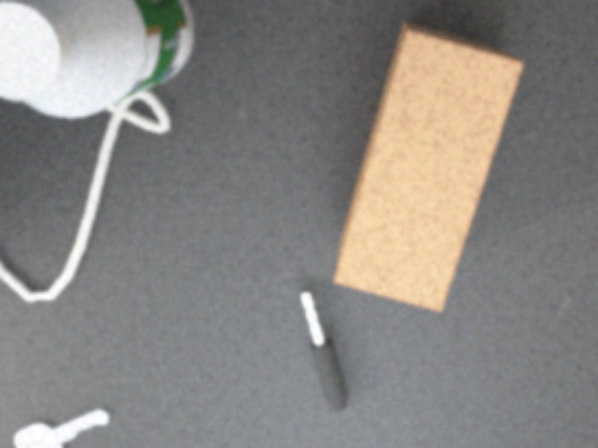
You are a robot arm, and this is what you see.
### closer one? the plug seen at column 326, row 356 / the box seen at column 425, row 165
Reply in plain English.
Looking at the plug seen at column 326, row 356 and the box seen at column 425, row 165, what sits nearer the lens is the box.

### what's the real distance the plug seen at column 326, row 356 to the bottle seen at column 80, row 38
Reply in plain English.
The vector from the plug seen at column 326, row 356 to the bottle seen at column 80, row 38 has a length of 221 mm.

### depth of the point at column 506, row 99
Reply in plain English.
As far as I can tell, the point at column 506, row 99 is 381 mm from the camera.

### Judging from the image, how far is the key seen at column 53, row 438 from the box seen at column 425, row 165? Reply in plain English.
In the real scene, the key seen at column 53, row 438 and the box seen at column 425, row 165 are separated by 267 mm, point to point.

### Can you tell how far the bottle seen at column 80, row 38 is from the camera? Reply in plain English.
The depth of the bottle seen at column 80, row 38 is 322 mm.

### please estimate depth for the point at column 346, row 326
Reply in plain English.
Along the camera's viewing axis, the point at column 346, row 326 is 484 mm out.

